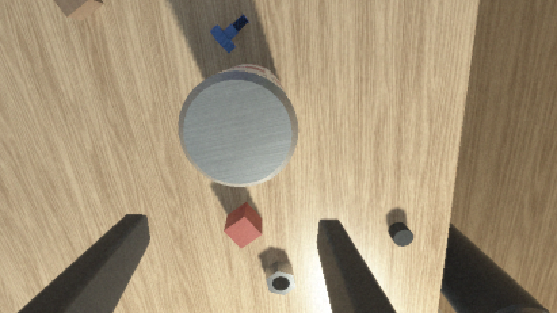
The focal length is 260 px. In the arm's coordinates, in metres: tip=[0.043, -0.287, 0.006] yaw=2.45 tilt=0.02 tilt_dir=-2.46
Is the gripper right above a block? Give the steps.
Block: at (243, 225)
Spot straight below the gripper: (244, 166)
Offset right in the picture ≈ -0.008 m
Offset up in the picture ≈ -0.107 m
Picture right, in the arm's axes = (cos(yaw), sin(yaw)) = (cos(2.45), sin(2.45)) = (-0.770, 0.638)
Picture up, in the arm's axes = (-sin(yaw), cos(yaw)) = (-0.638, -0.770)
Move = offset right × picture right + offset up × picture up = -0.008 × (-0.770, 0.638) + (-0.107) × (-0.638, -0.770) = (0.074, 0.077) m
Target = tip + move = (0.043, -0.287) + (0.074, 0.077) = (0.117, -0.210) m
Distance to move = √(0.074² + 0.077²) = 0.107 m
Lined up (within 0.02 m)? 0.107 ≥ 0.02, so no
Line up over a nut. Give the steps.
Nut: at (279, 283)
Spot straight below the gripper: (244, 166)
Offset right in the picture ≈ 0.035 m
Offset up in the picture ≈ -0.204 m
Picture right, in the arm's axes = (cos(yaw), sin(yaw)) = (cos(2.45), sin(2.45)) = (-0.770, 0.638)
Picture up, in the arm's axes = (-sin(yaw), cos(yaw)) = (-0.638, -0.770)
Move = offset right × picture right + offset up × picture up = 0.035 × (-0.770, 0.638) + (-0.204) × (-0.638, -0.770) = (0.103, 0.179) m
Target = tip + move = (0.043, -0.287) + (0.103, 0.179) = (0.146, -0.108) m
Distance to move = √(0.103² + 0.179²) = 0.207 m
Lined up already (within 0.02 m)? 0.207 ≥ 0.02, so no
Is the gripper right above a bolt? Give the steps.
Bolt: at (229, 33)
Spot straight below the gripper: (244, 166)
Offset right in the picture ≈ -0.020 m
Offset up in the picture ≈ 0.076 m
Picture right, in the arm's axes = (cos(yaw), sin(yaw)) = (cos(2.45), sin(2.45)) = (-0.770, 0.638)
Picture up, in the arm's axes = (-sin(yaw), cos(yaw)) = (-0.638, -0.770)
Move = offset right × picture right + offset up × picture up = -0.020 × (-0.770, 0.638) + 0.076 × (-0.638, -0.770) = (-0.033, -0.071) m
Target = tip + move = (0.043, -0.287) + (-0.033, -0.071) = (0.010, -0.358) m
Distance to move = √((-0.033)² + (-0.071)²) = 0.078 m
Lined up (within 0.02 m)? 0.078 ≥ 0.02, so no
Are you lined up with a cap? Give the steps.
Cap: at (400, 233)
Spot straight below the gripper: (244, 166)
Offset right in the picture ≈ 0.162 m
Offset up in the picture ≈ -0.123 m
Picture right, in the arm's axes = (cos(yaw), sin(yaw)) = (cos(2.45), sin(2.45)) = (-0.770, 0.638)
Picture up, in the arm's axes = (-sin(yaw), cos(yaw)) = (-0.638, -0.770)
Move = offset right × picture right + offset up × picture up = 0.162 × (-0.770, 0.638) + (-0.123) × (-0.638, -0.770) = (-0.046, 0.198) m
Target = tip + move = (0.043, -0.287) + (-0.046, 0.198) = (-0.003, -0.089) m
Distance to move = √((-0.046)² + 0.198²) = 0.203 m
Lined up (within 0.02 m)? 0.203 ≥ 0.02, so no
